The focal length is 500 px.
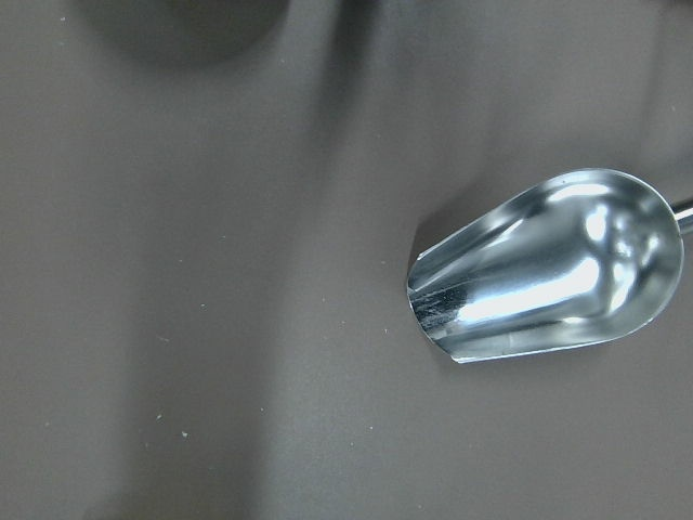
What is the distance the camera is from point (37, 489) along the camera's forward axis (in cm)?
31.6

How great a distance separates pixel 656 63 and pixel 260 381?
1.021ft

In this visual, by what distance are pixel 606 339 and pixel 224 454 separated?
24.4 centimetres

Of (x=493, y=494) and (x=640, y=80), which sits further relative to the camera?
(x=493, y=494)

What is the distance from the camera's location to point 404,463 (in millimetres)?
320

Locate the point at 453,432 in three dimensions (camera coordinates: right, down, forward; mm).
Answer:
(67, 111, 319)

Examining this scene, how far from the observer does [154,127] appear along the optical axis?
0.299 metres

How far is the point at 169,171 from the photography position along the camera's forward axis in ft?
0.990

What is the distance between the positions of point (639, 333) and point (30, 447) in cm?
39.1

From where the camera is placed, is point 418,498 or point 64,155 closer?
point 64,155

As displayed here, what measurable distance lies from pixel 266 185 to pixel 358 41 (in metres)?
0.102

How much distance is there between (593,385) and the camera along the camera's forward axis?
31.8 centimetres

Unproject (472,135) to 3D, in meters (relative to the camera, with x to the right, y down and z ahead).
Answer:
(0.076, -0.074, 0.304)

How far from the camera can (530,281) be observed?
0.293 meters

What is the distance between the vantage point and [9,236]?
11.92 inches

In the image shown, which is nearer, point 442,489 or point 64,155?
point 64,155

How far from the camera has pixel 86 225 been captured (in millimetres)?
303

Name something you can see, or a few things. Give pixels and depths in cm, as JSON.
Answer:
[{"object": "metal scoop", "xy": [541, 270], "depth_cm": 29.1}]
